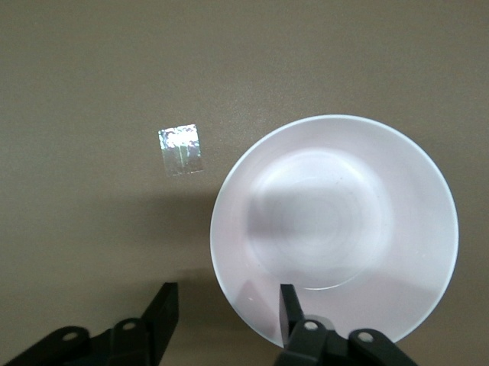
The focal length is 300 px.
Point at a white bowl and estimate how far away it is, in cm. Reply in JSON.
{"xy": [335, 209], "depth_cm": 18.5}
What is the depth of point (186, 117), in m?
0.183
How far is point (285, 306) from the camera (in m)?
0.134
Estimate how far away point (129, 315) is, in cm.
19.0
